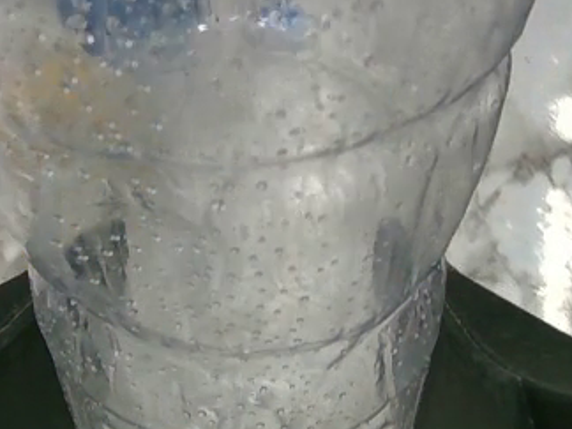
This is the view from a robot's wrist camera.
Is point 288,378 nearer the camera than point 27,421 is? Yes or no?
yes
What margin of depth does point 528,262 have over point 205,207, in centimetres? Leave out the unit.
30.9
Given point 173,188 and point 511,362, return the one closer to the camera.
point 173,188
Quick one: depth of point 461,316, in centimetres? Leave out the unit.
9.7
